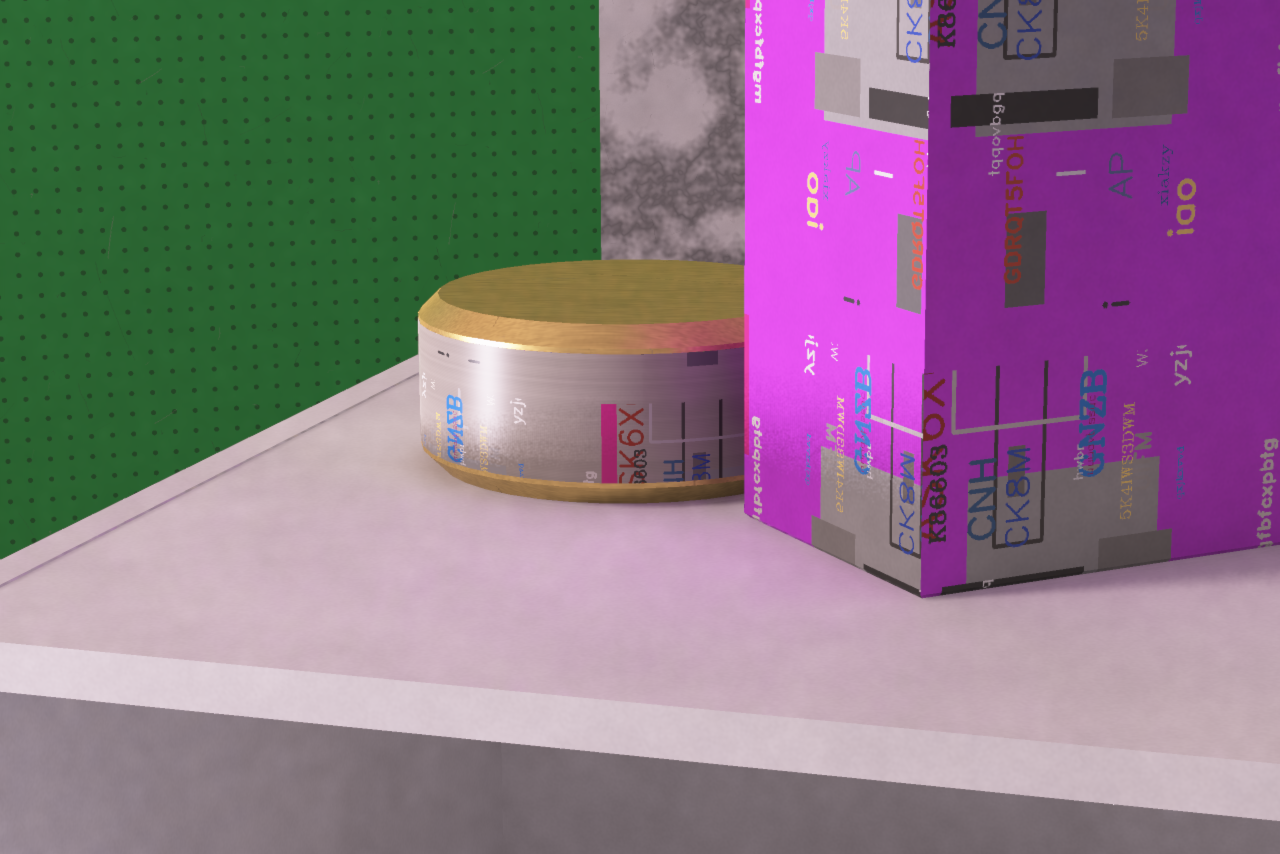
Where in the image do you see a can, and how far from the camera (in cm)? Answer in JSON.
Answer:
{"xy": [588, 380], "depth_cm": 51.9}

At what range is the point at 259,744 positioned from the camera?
1.896ft

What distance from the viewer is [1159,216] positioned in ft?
1.54

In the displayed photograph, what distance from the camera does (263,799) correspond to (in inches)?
22.89

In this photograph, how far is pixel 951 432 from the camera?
1.503ft

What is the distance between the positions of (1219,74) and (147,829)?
9.70 inches

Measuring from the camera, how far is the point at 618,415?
1.705 feet

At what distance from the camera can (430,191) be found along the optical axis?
3.17 m

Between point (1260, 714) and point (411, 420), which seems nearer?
point (1260, 714)

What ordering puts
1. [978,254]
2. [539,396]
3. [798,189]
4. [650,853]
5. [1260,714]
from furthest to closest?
[650,853], [539,396], [798,189], [978,254], [1260,714]

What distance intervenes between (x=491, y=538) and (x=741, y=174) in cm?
218.1

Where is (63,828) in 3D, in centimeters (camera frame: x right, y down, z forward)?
(-10.5, 7.3, 50.0)

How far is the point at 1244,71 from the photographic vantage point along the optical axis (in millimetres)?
470

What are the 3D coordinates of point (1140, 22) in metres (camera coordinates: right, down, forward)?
(0.084, -0.068, 0.459)

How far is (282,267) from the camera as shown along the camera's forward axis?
3.15 m

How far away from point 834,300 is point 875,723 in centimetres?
10.2

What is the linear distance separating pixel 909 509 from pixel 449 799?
256mm

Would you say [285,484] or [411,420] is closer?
[285,484]
